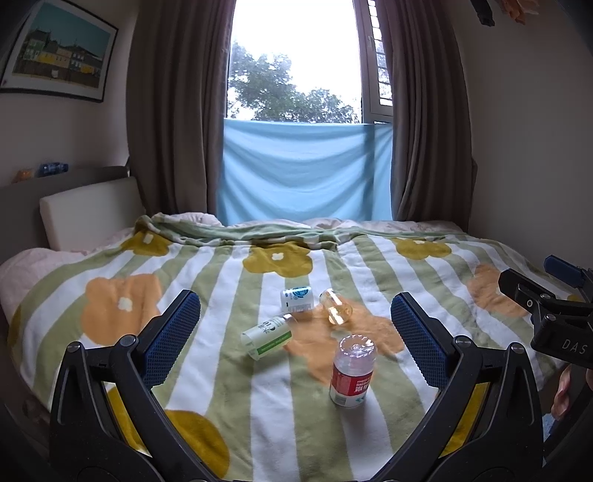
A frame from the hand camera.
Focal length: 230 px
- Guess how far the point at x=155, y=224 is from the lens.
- About 84.1 cm
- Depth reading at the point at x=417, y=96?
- About 102.3 cm
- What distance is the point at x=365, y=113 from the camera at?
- About 126.7 cm
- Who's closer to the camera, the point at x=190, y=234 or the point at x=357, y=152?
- The point at x=190, y=234
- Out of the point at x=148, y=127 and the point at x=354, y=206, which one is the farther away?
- The point at x=354, y=206
